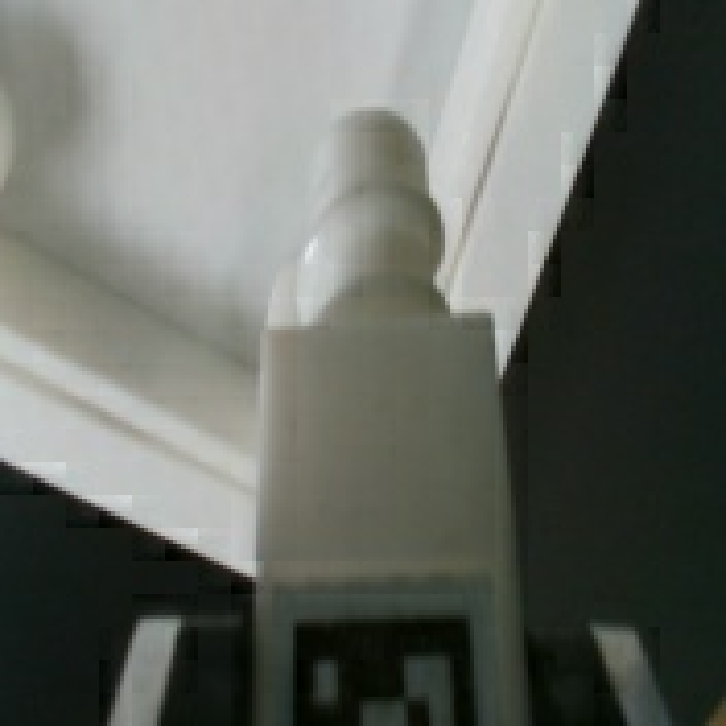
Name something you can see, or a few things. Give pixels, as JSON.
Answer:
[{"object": "leg", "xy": [385, 488]}]

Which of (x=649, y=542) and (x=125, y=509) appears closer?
(x=125, y=509)

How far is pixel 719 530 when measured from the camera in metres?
0.25

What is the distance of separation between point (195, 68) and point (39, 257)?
6.4cm

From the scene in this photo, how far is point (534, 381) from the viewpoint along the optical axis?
223 millimetres

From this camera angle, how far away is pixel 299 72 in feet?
0.61

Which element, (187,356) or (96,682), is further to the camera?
(96,682)

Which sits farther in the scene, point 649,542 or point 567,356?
point 649,542

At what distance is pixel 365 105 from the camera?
0.618 feet

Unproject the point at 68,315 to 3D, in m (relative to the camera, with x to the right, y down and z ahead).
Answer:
(-0.091, -0.008, 0.197)

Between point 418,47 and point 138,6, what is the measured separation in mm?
78

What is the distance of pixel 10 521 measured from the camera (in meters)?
0.24

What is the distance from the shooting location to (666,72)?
18.7 cm

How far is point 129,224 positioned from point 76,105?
0.03 metres

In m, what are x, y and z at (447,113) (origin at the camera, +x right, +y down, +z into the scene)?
(0.024, -0.040, 0.185)

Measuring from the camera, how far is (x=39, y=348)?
189 mm

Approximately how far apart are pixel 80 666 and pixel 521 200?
211 mm

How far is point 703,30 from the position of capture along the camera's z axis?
0.600 ft
